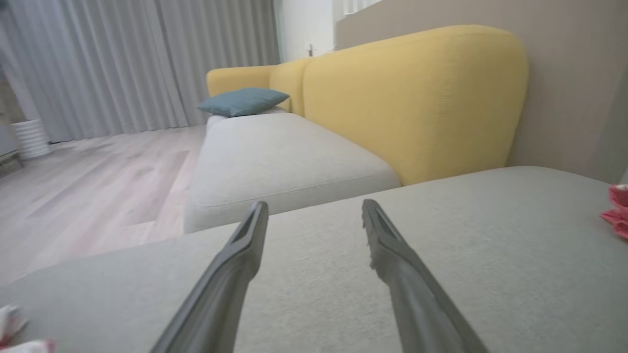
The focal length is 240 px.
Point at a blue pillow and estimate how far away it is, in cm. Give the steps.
Location: (242, 101)
Edges: (197, 107), (289, 96)
Apparent size = sqrt((289 - 197)**2 + (107 - 96)**2) = 93 px
Actual size ~ 64.4 cm
Depth = focal length * actual size / apparent size = 240 * 64.4 / 93 = 166.2 cm
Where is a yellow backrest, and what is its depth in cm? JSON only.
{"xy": [412, 98], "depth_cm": 61.3}
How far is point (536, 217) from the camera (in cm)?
33.0
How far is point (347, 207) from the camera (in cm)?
39.7
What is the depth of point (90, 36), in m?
2.64
